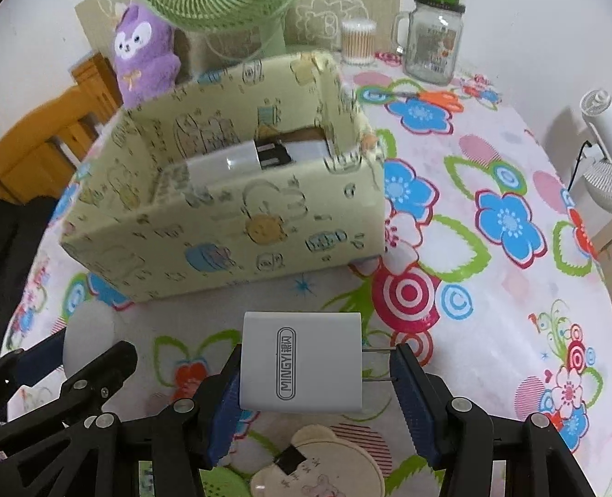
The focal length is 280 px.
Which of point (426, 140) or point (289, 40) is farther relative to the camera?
point (289, 40)

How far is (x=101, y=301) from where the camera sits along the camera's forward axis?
21.7cm

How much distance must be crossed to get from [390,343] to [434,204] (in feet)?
0.423

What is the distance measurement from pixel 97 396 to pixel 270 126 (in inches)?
9.78

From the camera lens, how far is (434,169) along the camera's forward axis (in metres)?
0.248

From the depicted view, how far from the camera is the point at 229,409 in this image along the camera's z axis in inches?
3.10

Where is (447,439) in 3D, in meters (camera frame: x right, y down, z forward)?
(0.037, 0.049, 0.054)

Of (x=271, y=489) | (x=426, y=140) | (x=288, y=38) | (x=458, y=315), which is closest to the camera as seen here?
(x=271, y=489)

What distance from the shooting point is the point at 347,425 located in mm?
149

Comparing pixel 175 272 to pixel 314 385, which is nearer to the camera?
pixel 314 385

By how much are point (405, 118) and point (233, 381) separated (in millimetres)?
321

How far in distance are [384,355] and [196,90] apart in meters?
0.258

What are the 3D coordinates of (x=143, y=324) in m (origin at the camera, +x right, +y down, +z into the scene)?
(-0.136, 0.060, 0.200)

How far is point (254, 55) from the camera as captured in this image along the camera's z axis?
0.356 metres

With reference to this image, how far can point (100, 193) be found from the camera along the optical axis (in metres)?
0.166

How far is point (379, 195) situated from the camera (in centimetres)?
13.7

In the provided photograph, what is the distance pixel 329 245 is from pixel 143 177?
0.619 feet

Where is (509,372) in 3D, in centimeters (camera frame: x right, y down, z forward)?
(14.4, 8.5, 14.8)

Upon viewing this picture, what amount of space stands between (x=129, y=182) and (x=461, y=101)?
1.354ft

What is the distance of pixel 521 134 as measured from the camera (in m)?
0.277

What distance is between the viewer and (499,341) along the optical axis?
161mm

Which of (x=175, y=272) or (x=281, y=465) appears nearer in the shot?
(x=281, y=465)

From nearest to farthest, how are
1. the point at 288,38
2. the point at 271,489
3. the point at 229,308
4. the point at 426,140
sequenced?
the point at 271,489 < the point at 229,308 < the point at 426,140 < the point at 288,38
